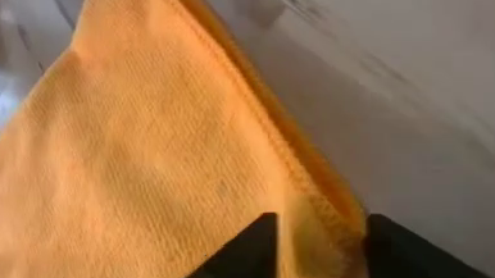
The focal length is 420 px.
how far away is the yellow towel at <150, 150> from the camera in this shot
~0.166 metres
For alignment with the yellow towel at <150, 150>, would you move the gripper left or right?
left
